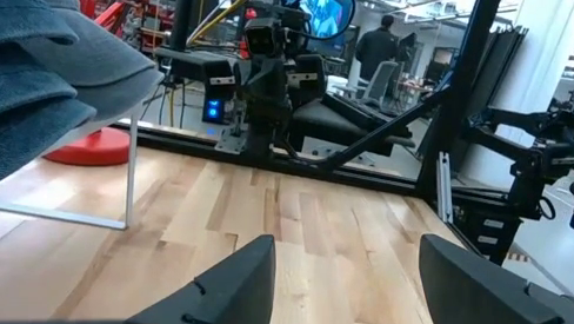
Prompt: For the log: distance between the point at (559, 19) and the point at (375, 211) (inches)? Leave out the unit.
Response: 124.5

Prompt: What is the distance between the camera and the point at (386, 232) (inches)? Leave out the unit.
Response: 20.7

Prompt: Give the depth of the point at (233, 176) relative to the camera. [inches] Leave out the unit.
Response: 24.4

Prompt: Ranking the point at (559, 19) and the point at (447, 266) by distance from the camera, which comes out farther?
Response: point at (559, 19)

